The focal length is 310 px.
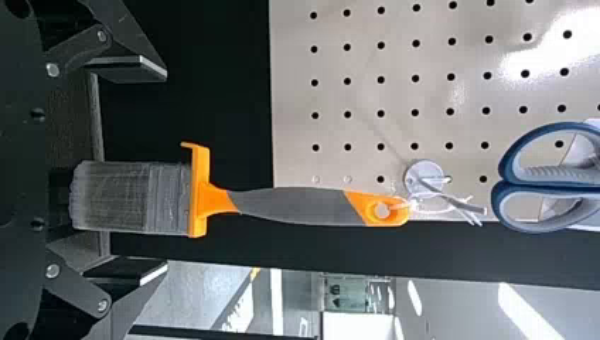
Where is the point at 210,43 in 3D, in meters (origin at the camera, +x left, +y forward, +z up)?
(0.102, 0.328, 0.135)

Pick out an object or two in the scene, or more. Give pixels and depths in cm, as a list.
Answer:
- orange-grey brush [212,197]: 21.9 cm

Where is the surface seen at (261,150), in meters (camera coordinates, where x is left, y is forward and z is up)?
(0.047, 0.334, 0.019)

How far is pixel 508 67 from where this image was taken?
0.260 metres

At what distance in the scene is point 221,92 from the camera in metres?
0.334

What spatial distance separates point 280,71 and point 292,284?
2893mm

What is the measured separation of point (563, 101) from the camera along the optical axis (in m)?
0.258

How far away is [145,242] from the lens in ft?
1.260

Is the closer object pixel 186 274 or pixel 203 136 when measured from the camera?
pixel 203 136

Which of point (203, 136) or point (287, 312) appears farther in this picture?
point (287, 312)

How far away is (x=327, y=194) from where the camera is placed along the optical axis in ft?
0.671

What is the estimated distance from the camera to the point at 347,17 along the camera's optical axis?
270 mm

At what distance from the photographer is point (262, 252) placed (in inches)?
14.28

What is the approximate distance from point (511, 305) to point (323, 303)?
216.0 cm

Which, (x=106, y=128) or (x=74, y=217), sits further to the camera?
(x=106, y=128)

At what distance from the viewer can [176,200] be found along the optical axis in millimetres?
221

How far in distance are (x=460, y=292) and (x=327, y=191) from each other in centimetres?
258.1

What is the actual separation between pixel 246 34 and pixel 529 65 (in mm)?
264
